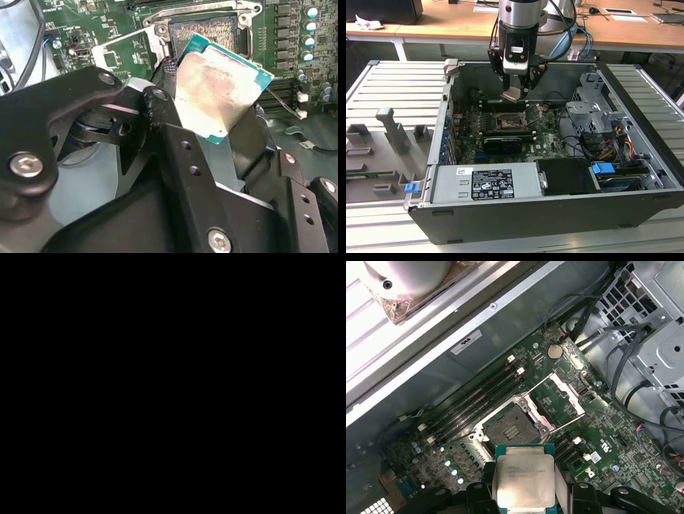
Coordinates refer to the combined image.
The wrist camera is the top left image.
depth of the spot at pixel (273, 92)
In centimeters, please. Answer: 28.5 centimeters
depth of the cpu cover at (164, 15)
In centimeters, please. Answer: 24.9 centimeters
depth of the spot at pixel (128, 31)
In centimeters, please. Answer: 26.2 centimeters
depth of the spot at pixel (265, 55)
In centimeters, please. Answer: 26.5 centimeters
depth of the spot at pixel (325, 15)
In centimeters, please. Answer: 23.9 centimeters
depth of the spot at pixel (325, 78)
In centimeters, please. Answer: 27.5 centimeters
